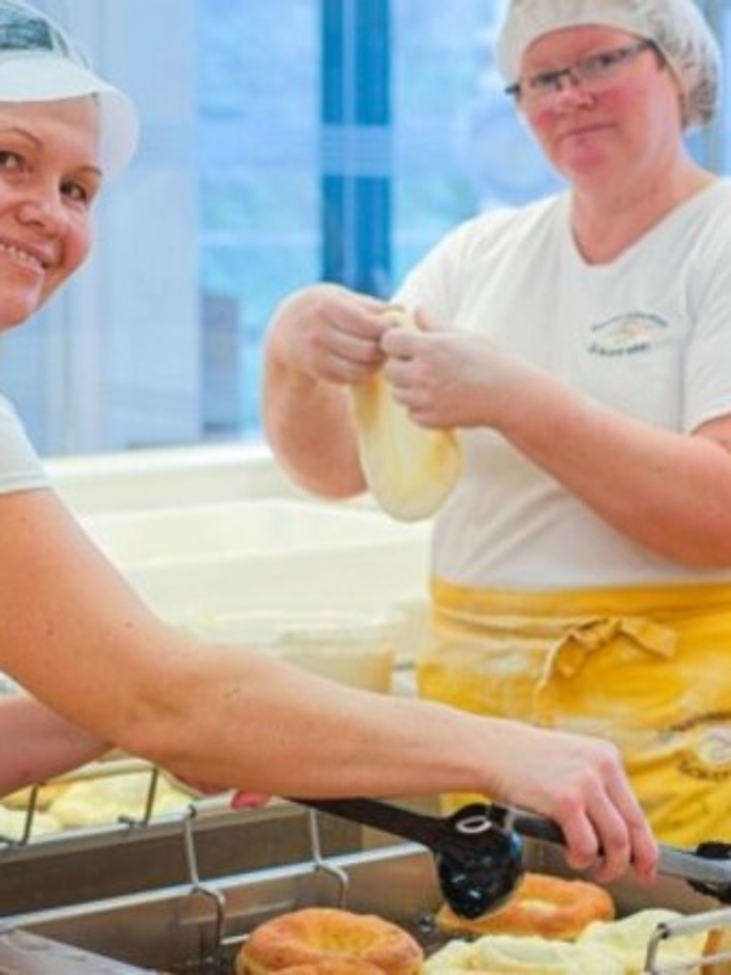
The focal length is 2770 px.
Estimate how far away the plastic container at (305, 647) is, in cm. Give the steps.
Edges: (187, 627), (395, 650)
Physical span ≈ 24.7 cm
Apparent span = √((395 − 187)² + (650 − 627)²) = 209 px
Distance = focal length × physical span / apparent span = 2770 × 24.7 / 209 = 327.4 cm
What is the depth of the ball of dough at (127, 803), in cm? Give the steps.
Edges: (45, 812), (184, 792)
Physical span ≈ 14.5 cm
Apparent span = √((184 − 45)² + (812 − 792)²) = 140 px
Distance = focal length × physical span / apparent span = 2770 × 14.5 / 140 = 286.9 cm
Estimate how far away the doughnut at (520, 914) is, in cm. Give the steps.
Edges: (440, 907), (615, 916)
Physical span ≈ 14.8 cm
Apparent span = √((615 − 440)² + (916 − 907)²) = 175 px
Distance = focal length × physical span / apparent span = 2770 × 14.8 / 175 = 234.3 cm
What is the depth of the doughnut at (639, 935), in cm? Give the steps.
Edges: (577, 944), (684, 916)
Physical span ≈ 9.0 cm
Apparent span = √((684 − 577)² + (944 − 916)²) = 111 px
Distance = focal length × physical span / apparent span = 2770 × 9.0 / 111 = 224.6 cm
